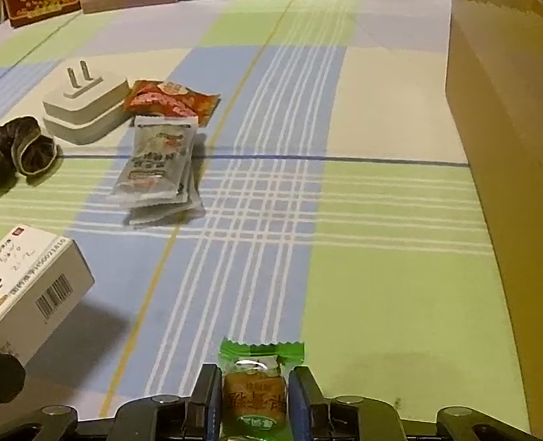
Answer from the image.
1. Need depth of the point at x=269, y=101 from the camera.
36.8 cm
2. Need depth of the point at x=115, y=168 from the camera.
32.3 cm
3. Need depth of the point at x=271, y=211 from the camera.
27.8 cm
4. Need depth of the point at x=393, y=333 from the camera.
21.1 cm
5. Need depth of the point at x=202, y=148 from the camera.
32.9 cm
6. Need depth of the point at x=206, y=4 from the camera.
55.4 cm
